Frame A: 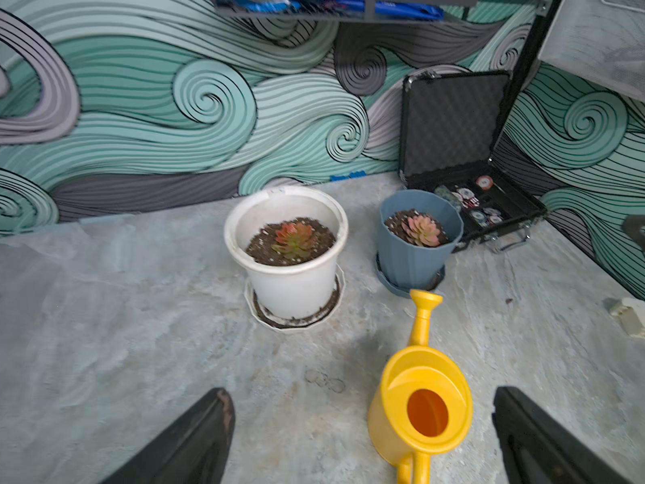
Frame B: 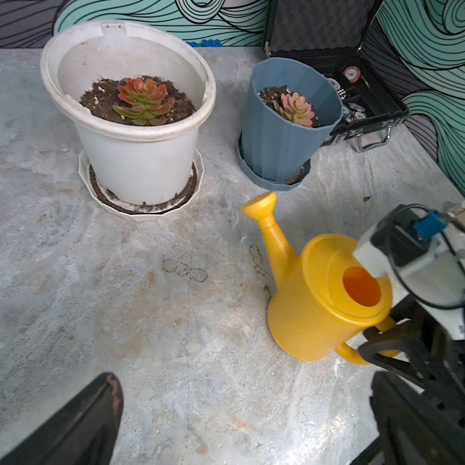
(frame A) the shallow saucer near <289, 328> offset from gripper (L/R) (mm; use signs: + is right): -117
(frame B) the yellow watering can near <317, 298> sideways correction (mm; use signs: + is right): 65
